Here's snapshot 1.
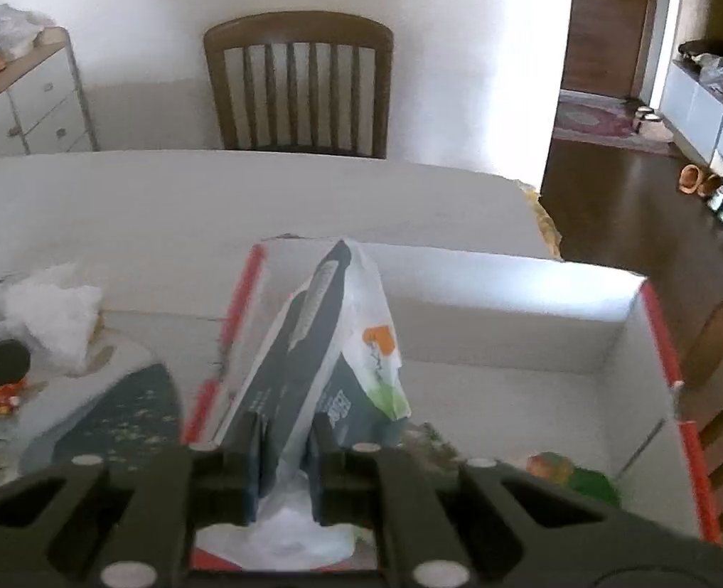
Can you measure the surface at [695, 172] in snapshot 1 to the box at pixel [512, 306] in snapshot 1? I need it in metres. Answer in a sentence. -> The direct distance between the surface at [695, 172] in snapshot 1 and the box at pixel [512, 306] in snapshot 1 works out to 2.40 meters.
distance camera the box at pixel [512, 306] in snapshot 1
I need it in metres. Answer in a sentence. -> By my estimate, the box at pixel [512, 306] in snapshot 1 is 0.37 meters from the camera.
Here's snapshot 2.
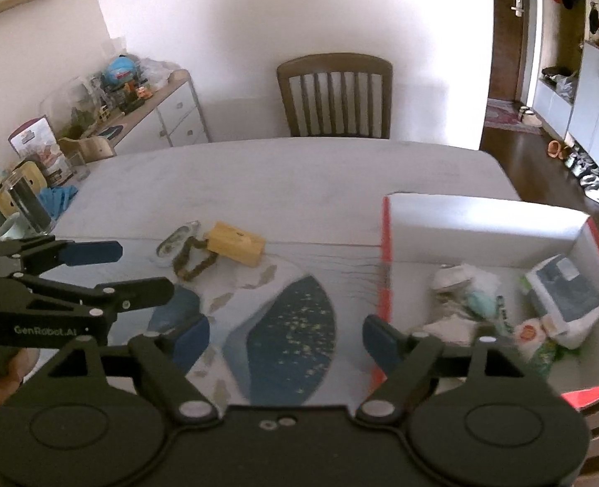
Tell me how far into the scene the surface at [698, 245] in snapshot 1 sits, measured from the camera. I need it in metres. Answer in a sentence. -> The image puts the surface at [698, 245] in snapshot 1 at a depth of 1.84 meters.
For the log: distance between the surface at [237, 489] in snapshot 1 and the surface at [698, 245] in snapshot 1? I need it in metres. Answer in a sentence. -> The distance from the surface at [237, 489] in snapshot 1 to the surface at [698, 245] in snapshot 1 is 2.26 meters.
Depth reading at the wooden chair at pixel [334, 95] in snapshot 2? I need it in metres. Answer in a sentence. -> The image puts the wooden chair at pixel [334, 95] in snapshot 2 at a depth of 1.16 meters.
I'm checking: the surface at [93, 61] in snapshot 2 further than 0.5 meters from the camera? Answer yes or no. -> Yes
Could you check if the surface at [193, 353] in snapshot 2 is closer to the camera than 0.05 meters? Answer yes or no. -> No
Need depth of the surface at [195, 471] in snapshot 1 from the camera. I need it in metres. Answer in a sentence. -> The camera is separated from the surface at [195, 471] in snapshot 1 by 0.09 meters.
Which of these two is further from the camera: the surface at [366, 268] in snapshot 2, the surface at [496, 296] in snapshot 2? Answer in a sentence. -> Between the surface at [366, 268] in snapshot 2 and the surface at [496, 296] in snapshot 2, the one lying at greater depth is the surface at [366, 268] in snapshot 2.
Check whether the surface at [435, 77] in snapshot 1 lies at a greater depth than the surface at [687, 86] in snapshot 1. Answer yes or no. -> No
